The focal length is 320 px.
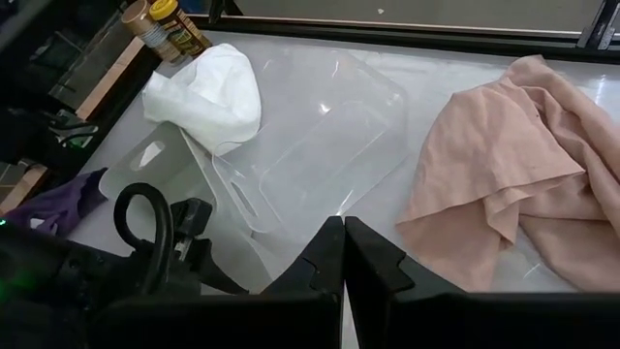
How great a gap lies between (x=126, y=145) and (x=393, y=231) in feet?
1.712

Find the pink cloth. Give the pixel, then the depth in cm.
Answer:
[513, 166], 24.5 cm

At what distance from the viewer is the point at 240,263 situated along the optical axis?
37.7 cm

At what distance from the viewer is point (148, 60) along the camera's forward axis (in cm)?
67.8

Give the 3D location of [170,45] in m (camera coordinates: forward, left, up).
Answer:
(0.608, 0.282, 0.253)

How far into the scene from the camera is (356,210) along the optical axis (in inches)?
13.77

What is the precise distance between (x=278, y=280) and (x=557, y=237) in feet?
0.922

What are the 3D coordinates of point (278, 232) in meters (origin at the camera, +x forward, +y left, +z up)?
(0.376, 0.045, -0.068)

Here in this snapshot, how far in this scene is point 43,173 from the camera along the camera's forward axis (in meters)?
0.628

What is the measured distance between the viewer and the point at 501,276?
0.879 ft

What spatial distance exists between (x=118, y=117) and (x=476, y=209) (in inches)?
26.66

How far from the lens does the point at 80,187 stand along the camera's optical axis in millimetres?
530

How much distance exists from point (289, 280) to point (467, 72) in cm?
38.8

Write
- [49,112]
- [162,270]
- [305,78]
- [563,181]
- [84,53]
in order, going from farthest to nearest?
[84,53] > [49,112] > [305,78] > [563,181] > [162,270]

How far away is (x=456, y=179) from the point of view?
0.271m

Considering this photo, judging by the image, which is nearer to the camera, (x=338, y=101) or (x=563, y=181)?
(x=563, y=181)

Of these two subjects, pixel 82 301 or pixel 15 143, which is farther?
pixel 15 143

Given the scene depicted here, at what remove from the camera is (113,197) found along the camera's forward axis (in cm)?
43.8
